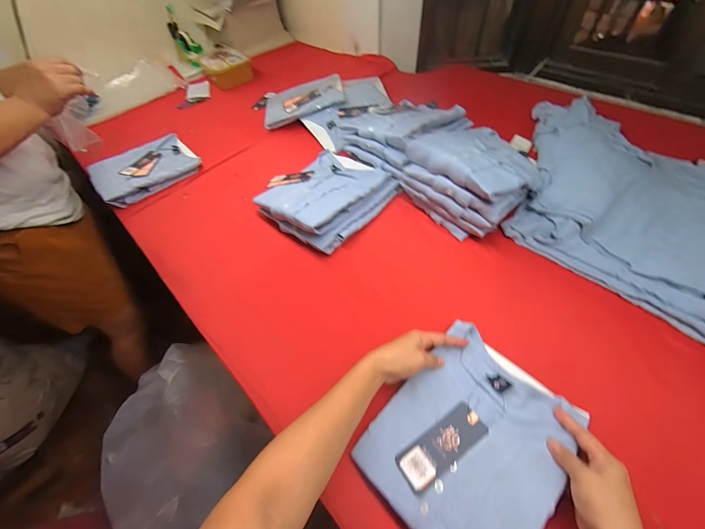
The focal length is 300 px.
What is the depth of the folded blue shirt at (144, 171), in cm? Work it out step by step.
Opposite edges: (96, 191), (191, 150)
Physical size ≈ 29.6 cm
Size in pixels = √((191 − 96)² + (191 − 150)²) = 103 px
Depth = focal length × physical size ÷ size in pixels = 300 × 29.6 ÷ 103 = 86.2 cm
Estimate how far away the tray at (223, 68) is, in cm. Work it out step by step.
Opposite edges: (208, 78), (249, 57)
Physical size ≈ 17.9 cm
Size in pixels = √((249 − 208)² + (78 − 57)²) = 46 px
Depth = focal length × physical size ÷ size in pixels = 300 × 17.9 ÷ 46 = 116.7 cm
